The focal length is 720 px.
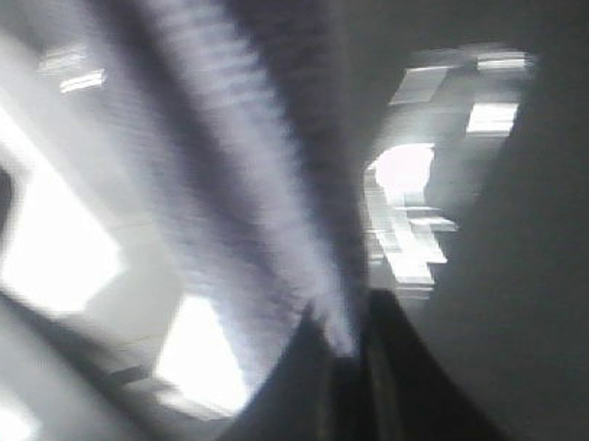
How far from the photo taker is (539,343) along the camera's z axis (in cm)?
30.4

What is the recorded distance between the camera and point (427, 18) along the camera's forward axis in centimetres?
31.9

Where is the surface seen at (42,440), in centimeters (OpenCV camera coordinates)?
(-18.7, 16.3, 57.8)

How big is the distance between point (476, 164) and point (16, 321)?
0.413 meters

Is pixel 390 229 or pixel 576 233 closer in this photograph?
pixel 576 233

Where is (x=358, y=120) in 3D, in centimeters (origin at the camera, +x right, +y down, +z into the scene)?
(3.1, -4.9, 35.0)

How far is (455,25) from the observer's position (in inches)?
12.21

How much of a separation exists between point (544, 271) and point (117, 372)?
13.47 inches

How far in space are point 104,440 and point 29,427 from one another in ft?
0.318

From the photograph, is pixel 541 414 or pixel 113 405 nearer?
pixel 541 414

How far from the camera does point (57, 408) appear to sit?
1.834 ft

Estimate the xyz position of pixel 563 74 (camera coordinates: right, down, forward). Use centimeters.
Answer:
(10.8, -5.8, 28.0)

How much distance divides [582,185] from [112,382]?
0.371 m

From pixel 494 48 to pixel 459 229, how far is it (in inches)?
3.19

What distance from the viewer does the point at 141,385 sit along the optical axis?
52.7cm

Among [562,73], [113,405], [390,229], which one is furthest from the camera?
[113,405]

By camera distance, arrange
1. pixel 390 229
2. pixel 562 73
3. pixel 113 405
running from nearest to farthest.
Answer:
pixel 562 73 < pixel 390 229 < pixel 113 405

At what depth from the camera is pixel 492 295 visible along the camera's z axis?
315 mm

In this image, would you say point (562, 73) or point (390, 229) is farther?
point (390, 229)

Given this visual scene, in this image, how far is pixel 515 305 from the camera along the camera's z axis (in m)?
0.308

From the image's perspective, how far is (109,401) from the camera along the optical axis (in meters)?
0.525

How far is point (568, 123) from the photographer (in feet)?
0.926

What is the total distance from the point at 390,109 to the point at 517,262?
9.2 centimetres
